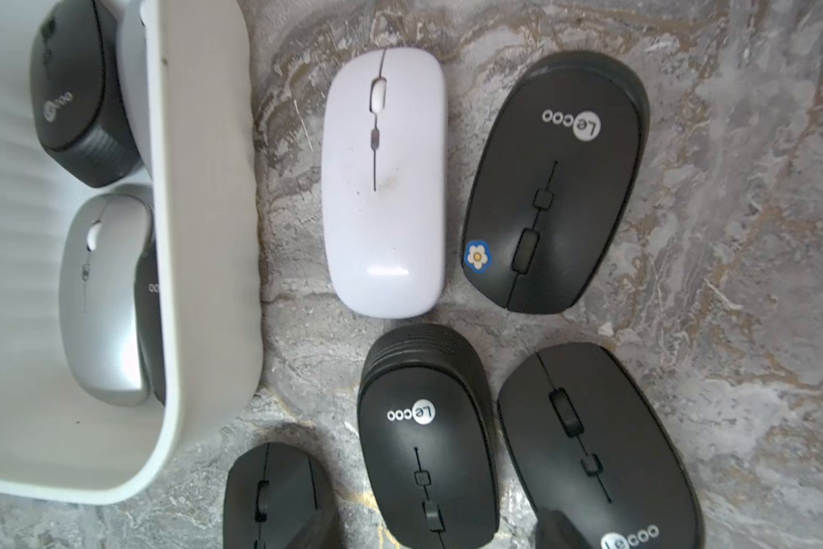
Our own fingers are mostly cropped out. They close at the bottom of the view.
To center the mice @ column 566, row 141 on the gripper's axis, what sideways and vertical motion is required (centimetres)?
right 4.5; up 7.8
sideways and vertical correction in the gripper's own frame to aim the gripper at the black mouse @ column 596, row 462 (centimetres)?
right 5.8; down 2.3
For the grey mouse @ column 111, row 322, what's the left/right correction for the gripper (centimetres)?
left 17.6
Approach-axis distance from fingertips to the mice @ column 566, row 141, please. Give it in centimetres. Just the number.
8.8
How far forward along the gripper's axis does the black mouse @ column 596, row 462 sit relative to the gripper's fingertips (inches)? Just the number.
1.7
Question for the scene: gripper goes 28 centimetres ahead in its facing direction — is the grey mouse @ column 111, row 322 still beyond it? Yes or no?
No
